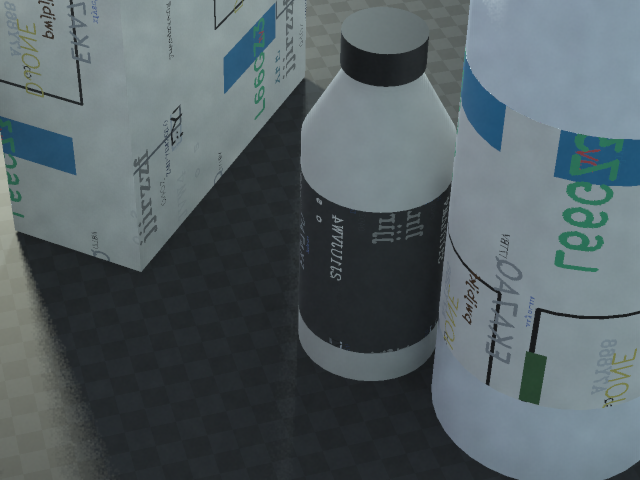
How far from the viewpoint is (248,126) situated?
66.9 centimetres

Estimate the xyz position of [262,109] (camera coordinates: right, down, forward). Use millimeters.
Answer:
(-27, -61, 680)

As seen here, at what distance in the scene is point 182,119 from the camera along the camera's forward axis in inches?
23.62

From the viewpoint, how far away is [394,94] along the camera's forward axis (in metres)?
0.49

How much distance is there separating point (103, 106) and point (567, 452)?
0.22 meters

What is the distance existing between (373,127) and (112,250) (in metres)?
0.16

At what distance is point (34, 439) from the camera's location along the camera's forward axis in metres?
0.53

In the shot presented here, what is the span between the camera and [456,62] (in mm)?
734

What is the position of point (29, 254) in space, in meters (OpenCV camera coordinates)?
(-0.123, 0.006, 0.614)

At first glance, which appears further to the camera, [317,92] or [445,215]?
[317,92]

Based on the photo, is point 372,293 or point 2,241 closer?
point 372,293

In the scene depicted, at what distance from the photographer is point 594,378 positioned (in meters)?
0.49

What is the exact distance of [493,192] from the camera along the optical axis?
45.6cm

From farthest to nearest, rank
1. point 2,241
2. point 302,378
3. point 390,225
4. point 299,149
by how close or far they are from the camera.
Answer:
point 299,149 > point 2,241 > point 302,378 > point 390,225

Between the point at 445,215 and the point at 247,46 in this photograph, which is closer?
the point at 445,215

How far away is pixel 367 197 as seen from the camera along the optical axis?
50.2cm

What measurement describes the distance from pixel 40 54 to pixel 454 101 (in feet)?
0.76

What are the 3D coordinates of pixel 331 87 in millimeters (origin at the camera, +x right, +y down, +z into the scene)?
(4, -53, 506)

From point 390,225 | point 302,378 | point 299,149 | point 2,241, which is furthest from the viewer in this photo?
point 299,149

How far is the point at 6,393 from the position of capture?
1.810 ft

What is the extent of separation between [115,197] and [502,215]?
190 millimetres

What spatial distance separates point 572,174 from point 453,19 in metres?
0.34

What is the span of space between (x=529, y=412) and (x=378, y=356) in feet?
0.24
